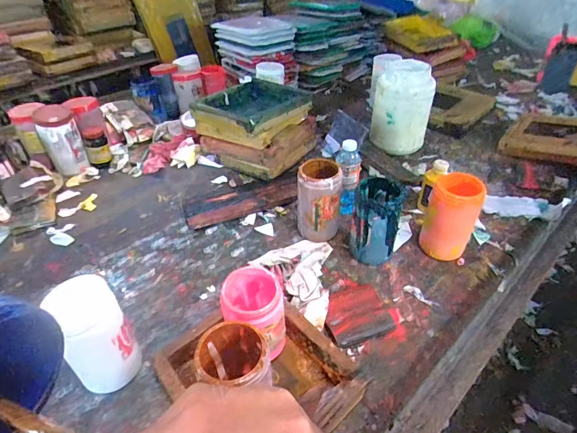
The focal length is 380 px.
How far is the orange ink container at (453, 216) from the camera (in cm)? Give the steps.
Opposite edges: (467, 173), (436, 260)
Actual size ≈ 19.0 cm
Size in the image = √((467 - 436)² + (260 - 173)²) = 92 px
Distance from the camera = focal length · actual size / size in the image = 380 · 19.0 / 92 = 78.5 cm
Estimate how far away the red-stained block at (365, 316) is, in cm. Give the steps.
Opposite edges: (326, 326), (385, 303)
Actual size ≈ 11.5 cm
Size in the image = √((385 - 326)² + (326 - 303)²) = 63 px
Distance from the camera = focal length · actual size / size in the image = 380 · 11.5 / 63 = 69.4 cm
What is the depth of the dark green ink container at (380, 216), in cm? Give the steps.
Opposite edges: (383, 177), (368, 265)
Actual size ≈ 18.4 cm
Size in the image = √((383 - 368)² + (265 - 177)²) = 89 px
Distance from the camera = focal length · actual size / size in the image = 380 · 18.4 / 89 = 78.6 cm
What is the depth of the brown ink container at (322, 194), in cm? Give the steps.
Opposite edges: (319, 157), (319, 242)
Actual size ≈ 18.7 cm
Size in the image = 242 - 157 = 85 px
Distance from the camera = focal length · actual size / size in the image = 380 · 18.7 / 85 = 83.6 cm
